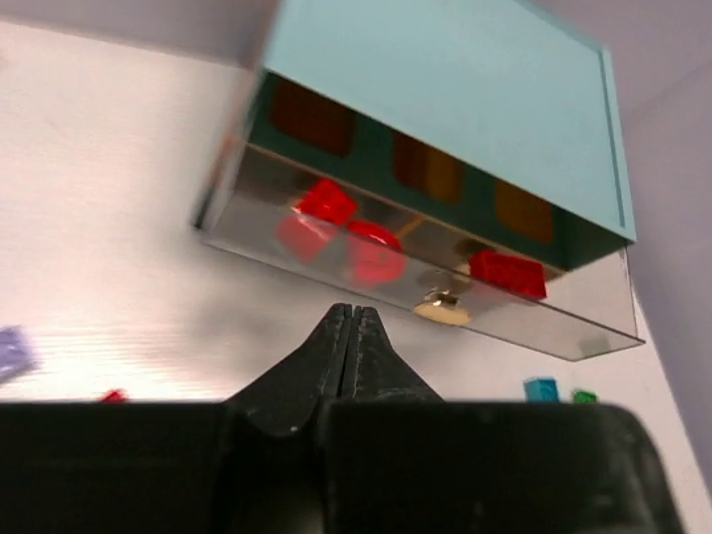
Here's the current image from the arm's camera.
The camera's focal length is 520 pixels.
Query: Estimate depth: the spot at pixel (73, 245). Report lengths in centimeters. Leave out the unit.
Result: 45.4
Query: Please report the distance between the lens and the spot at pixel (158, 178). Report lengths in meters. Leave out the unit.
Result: 0.512
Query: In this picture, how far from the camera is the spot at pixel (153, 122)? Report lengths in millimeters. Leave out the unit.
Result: 531
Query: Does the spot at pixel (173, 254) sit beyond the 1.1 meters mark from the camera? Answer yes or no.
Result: no
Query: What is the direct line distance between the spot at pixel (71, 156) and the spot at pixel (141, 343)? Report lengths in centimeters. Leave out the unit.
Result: 18.7
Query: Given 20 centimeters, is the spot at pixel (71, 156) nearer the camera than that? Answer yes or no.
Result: no
